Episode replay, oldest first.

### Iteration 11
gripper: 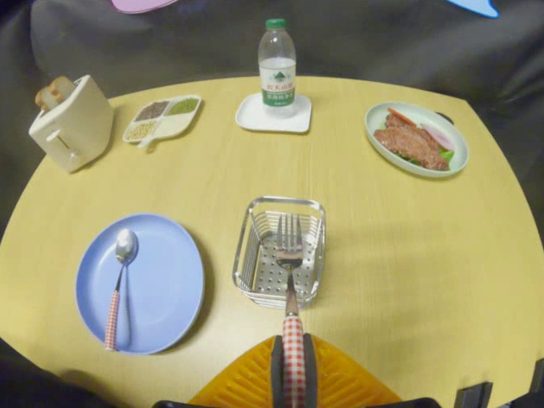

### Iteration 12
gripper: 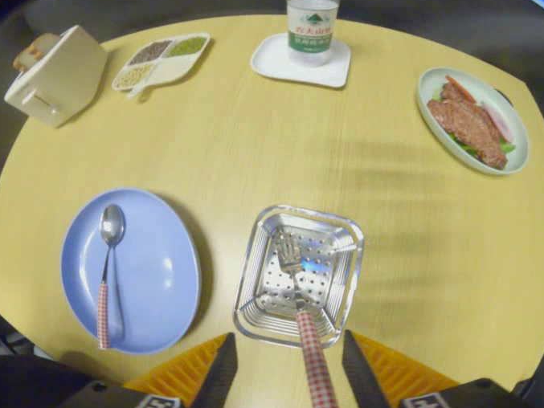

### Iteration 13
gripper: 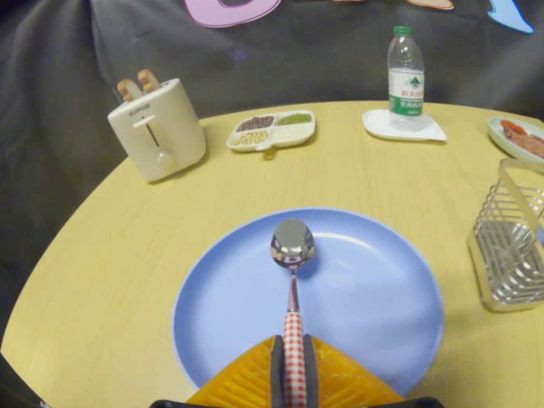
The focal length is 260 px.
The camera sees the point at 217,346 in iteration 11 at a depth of 26.2 cm.
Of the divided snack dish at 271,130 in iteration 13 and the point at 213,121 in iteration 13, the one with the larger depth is the point at 213,121 in iteration 13.
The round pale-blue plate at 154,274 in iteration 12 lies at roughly 27.5 cm from the camera.
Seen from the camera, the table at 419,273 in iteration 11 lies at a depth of 28.9 cm.
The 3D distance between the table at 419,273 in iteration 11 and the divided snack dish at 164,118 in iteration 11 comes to 56.5 cm.
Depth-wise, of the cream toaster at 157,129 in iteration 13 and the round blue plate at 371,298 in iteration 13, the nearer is the round blue plate.
